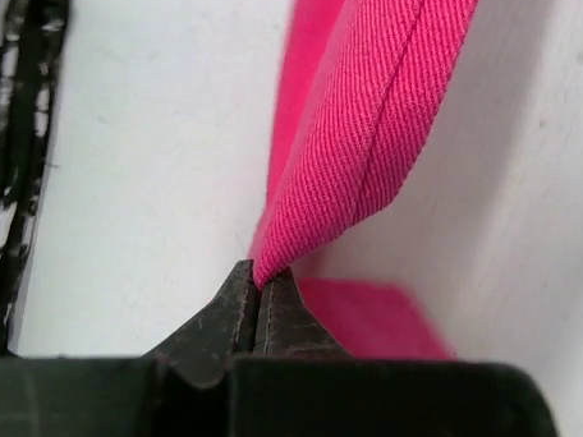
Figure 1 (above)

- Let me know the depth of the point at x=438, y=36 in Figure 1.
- 0.115 m
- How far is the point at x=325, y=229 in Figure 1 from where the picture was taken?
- 0.127 m
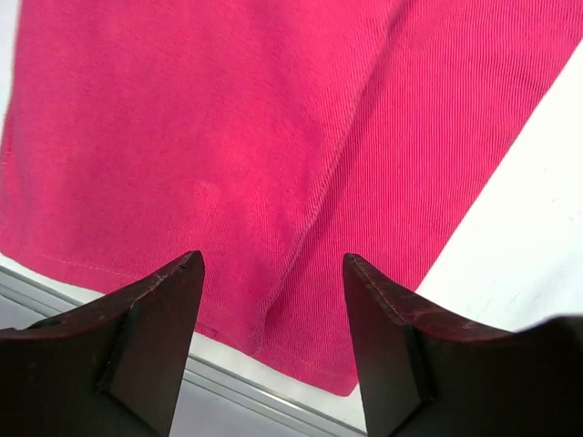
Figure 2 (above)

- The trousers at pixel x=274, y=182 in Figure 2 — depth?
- 0.204 m
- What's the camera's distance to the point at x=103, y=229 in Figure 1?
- 0.365 m
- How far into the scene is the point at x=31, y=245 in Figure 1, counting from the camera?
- 0.393 m
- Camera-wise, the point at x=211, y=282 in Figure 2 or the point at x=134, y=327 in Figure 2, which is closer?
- the point at x=134, y=327 in Figure 2
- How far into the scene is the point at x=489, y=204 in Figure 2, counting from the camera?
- 0.208 m
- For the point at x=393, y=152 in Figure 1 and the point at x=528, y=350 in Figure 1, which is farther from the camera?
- the point at x=528, y=350 in Figure 1
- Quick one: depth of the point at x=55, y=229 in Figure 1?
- 0.382 m
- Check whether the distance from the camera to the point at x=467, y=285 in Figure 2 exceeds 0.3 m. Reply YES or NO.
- NO
